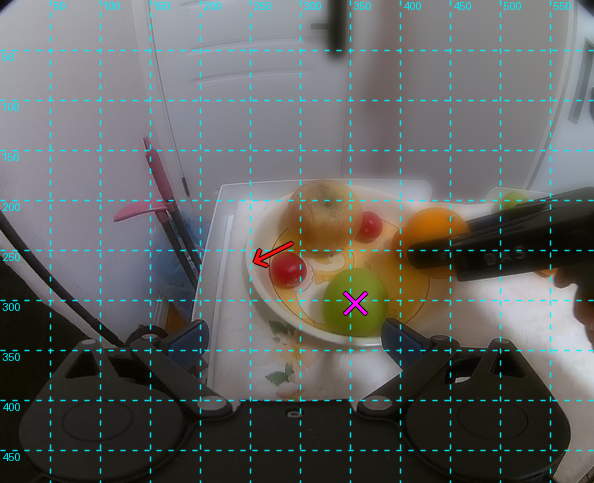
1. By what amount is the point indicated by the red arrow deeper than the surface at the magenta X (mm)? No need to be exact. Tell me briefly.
Something like 54 mm.
